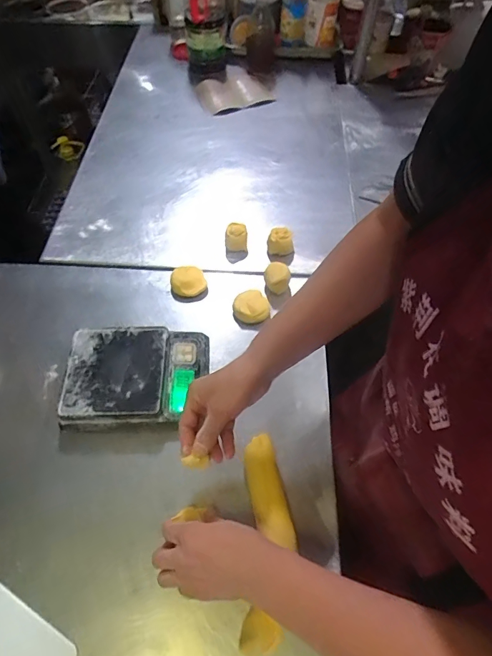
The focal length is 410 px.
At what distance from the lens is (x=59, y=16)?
1.366 m

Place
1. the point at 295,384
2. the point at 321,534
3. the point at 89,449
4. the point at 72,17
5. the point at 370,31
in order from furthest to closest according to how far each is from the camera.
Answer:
the point at 72,17
the point at 370,31
the point at 295,384
the point at 89,449
the point at 321,534

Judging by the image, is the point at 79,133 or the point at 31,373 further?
the point at 79,133

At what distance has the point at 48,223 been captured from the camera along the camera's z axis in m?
1.777

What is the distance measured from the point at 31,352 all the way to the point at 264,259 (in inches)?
16.83

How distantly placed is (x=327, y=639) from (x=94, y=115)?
2.196 metres

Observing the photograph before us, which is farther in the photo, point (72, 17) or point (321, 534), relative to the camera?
point (72, 17)

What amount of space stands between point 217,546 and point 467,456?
0.286m

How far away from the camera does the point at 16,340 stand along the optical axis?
64.0 cm

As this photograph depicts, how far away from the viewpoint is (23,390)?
0.614m

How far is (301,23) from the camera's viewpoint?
3.624 ft

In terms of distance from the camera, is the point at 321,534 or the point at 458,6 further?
the point at 458,6

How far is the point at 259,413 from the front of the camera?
61.0 centimetres

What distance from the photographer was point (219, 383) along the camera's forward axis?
47.0 cm

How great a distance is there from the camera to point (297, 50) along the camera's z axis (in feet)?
3.652

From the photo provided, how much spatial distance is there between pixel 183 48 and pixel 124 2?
630 millimetres

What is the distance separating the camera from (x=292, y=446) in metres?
0.583

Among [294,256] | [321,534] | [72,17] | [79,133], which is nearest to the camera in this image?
[321,534]

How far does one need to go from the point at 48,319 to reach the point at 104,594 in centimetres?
40.9

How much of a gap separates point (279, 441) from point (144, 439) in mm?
192

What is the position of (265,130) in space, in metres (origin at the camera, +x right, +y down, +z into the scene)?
(0.047, -0.470, 0.980)

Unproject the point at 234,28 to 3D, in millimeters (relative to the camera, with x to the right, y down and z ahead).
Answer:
(-31, -782, 1076)

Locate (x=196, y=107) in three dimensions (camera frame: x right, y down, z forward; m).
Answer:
(-0.123, -0.544, 1.015)
